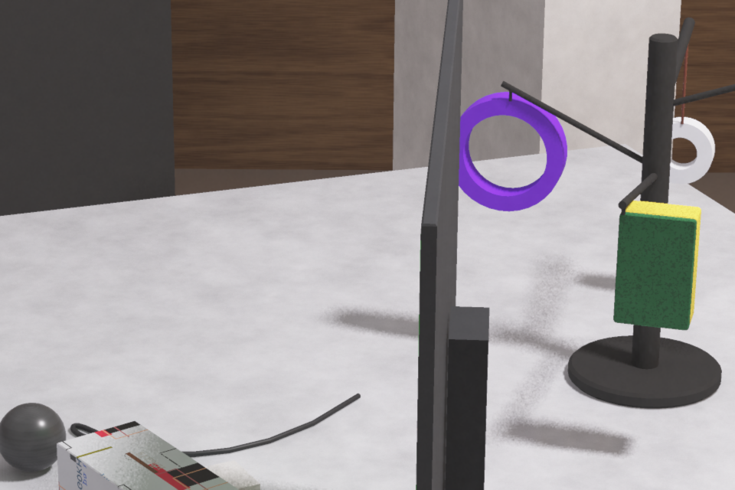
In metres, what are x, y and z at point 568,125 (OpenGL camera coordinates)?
(0.247, 0.147, -2.763)

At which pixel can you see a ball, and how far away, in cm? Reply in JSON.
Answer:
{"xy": [31, 436], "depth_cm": 182.6}

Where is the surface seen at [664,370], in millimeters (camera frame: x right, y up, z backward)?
(267, -113, -2028)

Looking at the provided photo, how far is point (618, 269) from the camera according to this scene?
1.830m

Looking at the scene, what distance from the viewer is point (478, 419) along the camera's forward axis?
1.429 meters

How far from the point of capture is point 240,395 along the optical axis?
2.004 meters

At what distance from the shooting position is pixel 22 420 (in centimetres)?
183.1

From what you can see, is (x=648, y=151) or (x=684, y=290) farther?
(x=648, y=151)

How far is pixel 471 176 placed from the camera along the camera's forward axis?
202.8 centimetres

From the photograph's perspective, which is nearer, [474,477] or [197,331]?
[474,477]

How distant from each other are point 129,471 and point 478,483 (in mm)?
358

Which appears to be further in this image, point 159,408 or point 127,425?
point 159,408

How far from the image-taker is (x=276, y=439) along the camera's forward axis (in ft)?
6.279

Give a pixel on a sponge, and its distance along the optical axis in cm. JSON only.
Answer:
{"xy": [657, 265], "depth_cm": 182.0}

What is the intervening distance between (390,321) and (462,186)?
0.196m

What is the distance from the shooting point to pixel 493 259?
232.5cm

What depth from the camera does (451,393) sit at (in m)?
1.424

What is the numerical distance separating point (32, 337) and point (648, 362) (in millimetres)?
577

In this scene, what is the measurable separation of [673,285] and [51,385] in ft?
1.884
